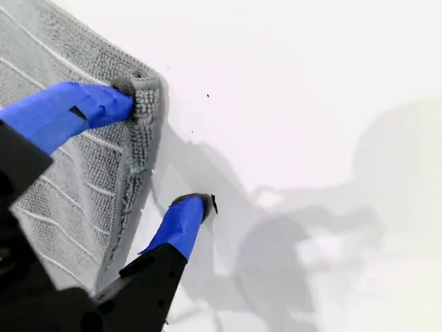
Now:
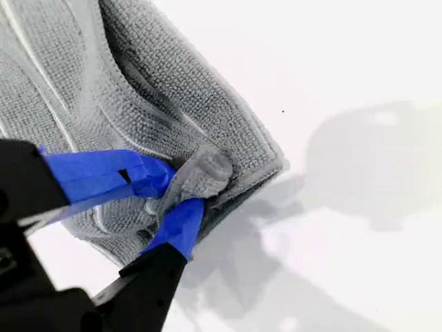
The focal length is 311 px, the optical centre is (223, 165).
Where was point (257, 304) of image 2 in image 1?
out of view
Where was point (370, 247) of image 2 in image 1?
out of view
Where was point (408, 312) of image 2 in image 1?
out of view
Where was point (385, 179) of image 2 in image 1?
out of view
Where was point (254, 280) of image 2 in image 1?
out of view
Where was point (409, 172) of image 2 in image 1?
out of view
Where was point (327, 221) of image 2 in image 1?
out of view
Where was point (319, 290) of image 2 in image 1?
out of view
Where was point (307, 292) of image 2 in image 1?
out of view
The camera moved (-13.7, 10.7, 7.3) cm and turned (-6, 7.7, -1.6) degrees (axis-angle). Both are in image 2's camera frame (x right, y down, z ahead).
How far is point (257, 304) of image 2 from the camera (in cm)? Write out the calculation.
Match in image 1: out of view, so can't triangulate
Depth by eye ≈ 16.8 cm
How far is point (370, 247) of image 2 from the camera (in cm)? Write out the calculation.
Match in image 1: out of view, so can't triangulate
Depth by eye ≈ 14.4 cm
